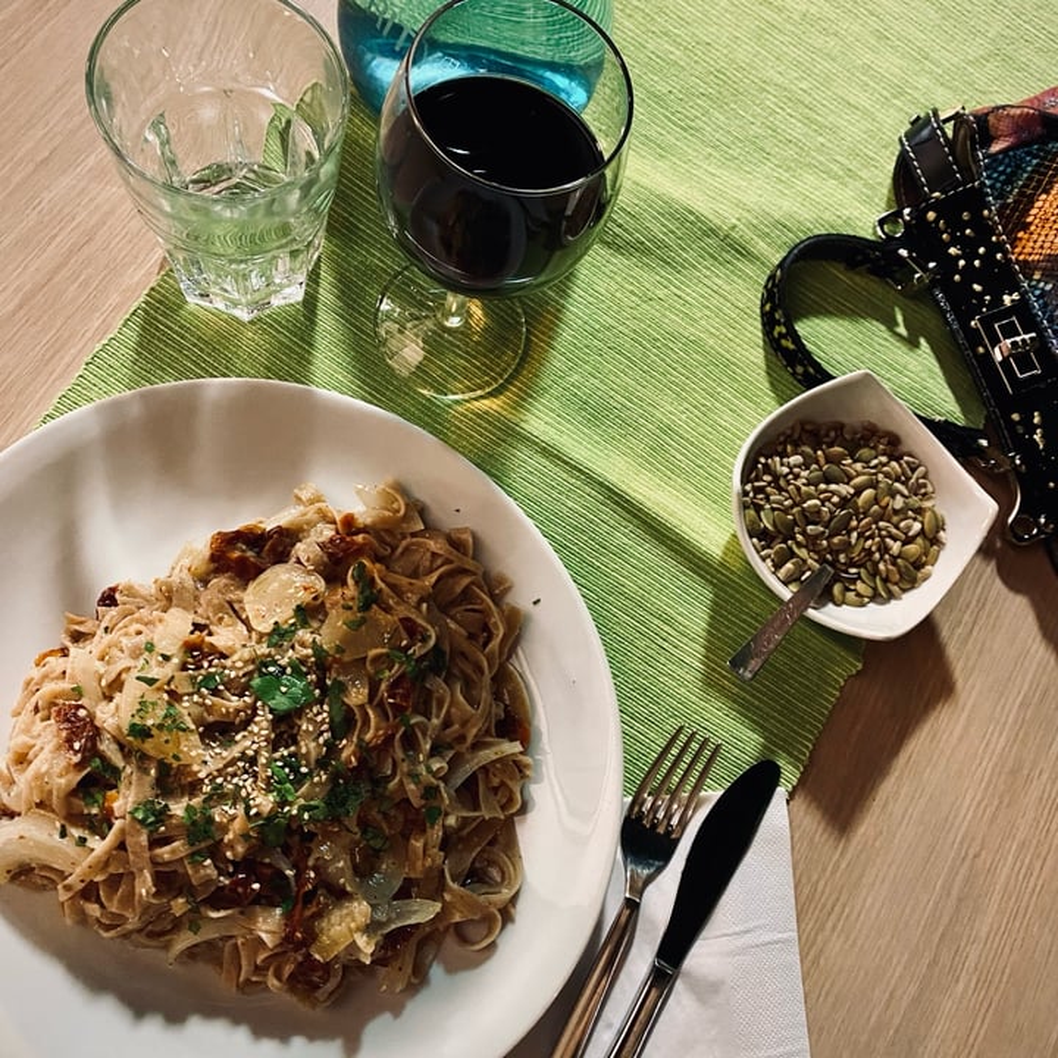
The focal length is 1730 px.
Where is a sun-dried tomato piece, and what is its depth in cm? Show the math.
Location: (75, 731)
Edge pixels: (63, 703), (88, 760)
Apparent span = √((88 - 63)² + (760 - 703)²) = 62 px
True span ≈ 2.1 cm
Depth = focal length × true span / apparent span = 1730 × 2.1 / 62 = 58.6 cm
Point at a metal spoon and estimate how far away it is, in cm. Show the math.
Location: (778, 625)
Edge pixels: (735, 673), (830, 566)
Apparent span = √((830 - 735)² + (673 - 566)²) = 143 px
True span ≈ 5.5 cm
Depth = focal length × true span / apparent span = 1730 × 5.5 / 143 = 66.5 cm
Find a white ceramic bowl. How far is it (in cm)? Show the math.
Location: (941, 470)
Edge pixels: (814, 388), (932, 609)
Apparent span = √((932 - 814)² + (609 - 388)²) = 251 px
True span ≈ 9.8 cm
Depth = focal length × true span / apparent span = 1730 × 9.8 / 251 = 67.5 cm
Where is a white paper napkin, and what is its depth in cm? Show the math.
Location: (717, 966)
Edge pixels: (509, 1057), (791, 895)
Apparent span = √((791 - 509)² + (1057 - 895)²) = 325 px
True span ≈ 11.9 cm
Depth = focal length × true span / apparent span = 1730 × 11.9 / 325 = 63.3 cm
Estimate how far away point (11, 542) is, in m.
0.612
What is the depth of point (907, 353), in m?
0.724
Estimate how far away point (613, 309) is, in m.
0.708
